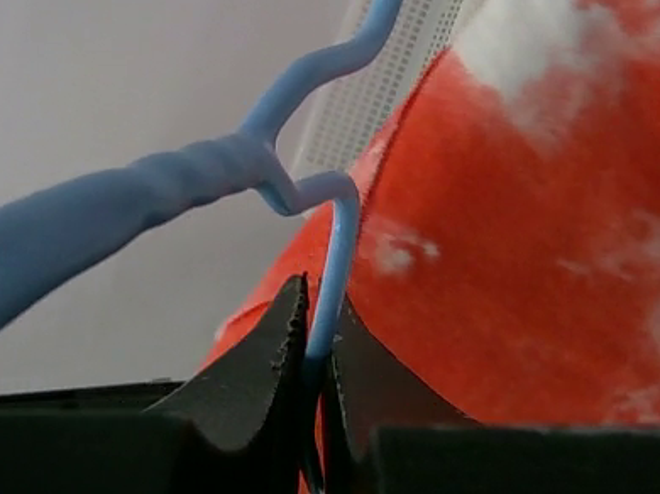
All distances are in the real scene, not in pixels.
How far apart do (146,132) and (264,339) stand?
28.00 inches

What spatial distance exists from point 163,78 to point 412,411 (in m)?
0.73

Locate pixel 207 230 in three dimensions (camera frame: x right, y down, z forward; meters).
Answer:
(-0.156, -0.022, 0.844)

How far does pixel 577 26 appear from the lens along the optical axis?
169 mm

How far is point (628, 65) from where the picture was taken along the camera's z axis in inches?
6.69

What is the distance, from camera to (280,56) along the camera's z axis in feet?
2.61

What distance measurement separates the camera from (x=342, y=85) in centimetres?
82.6

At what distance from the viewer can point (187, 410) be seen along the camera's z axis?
0.255ft

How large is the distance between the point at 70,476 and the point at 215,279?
85.4 centimetres

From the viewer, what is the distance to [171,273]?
84.8cm

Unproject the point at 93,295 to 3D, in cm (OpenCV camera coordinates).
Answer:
(-29.0, 5.8, 81.8)

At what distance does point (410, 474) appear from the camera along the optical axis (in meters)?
0.03

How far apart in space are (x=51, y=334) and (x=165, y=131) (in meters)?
0.28

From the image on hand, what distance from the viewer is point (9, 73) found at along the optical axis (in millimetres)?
688

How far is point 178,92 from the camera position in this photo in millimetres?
765

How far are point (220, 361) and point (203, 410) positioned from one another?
0.059 feet

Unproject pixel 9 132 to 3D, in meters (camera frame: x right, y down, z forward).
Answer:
(-0.350, -0.125, 0.711)
